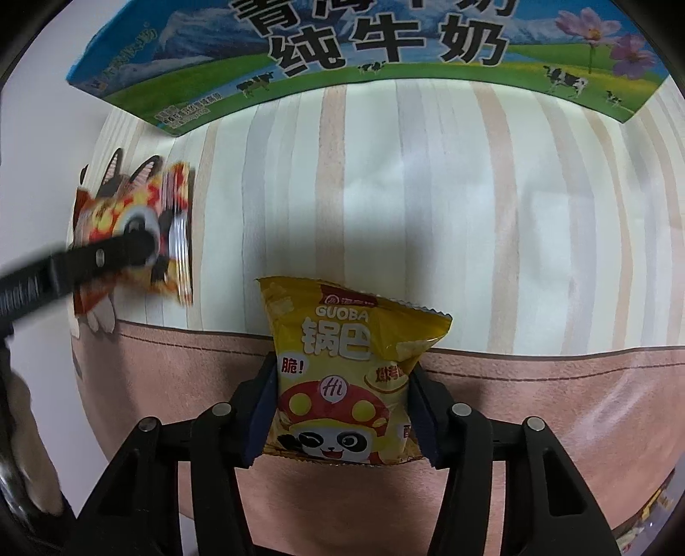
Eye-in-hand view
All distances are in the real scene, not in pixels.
- Distance (pixel (525, 106), pixel (403, 426)): 185 mm
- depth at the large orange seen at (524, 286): not in frame
- depth at the striped blanket seen at (428, 213): 119 mm
- viewer distance to pixel (405, 100): 117 mm
